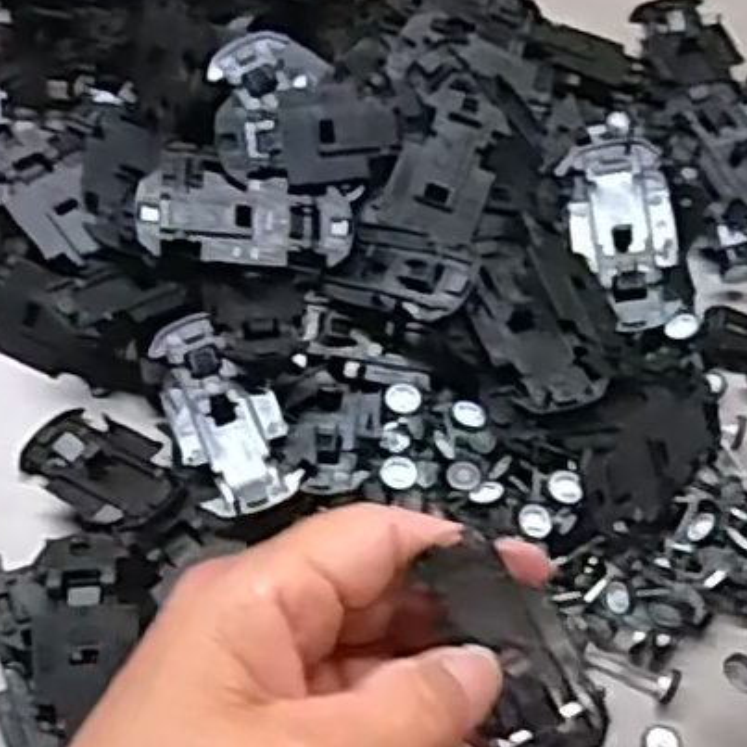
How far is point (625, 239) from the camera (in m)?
0.359
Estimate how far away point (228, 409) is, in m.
0.330
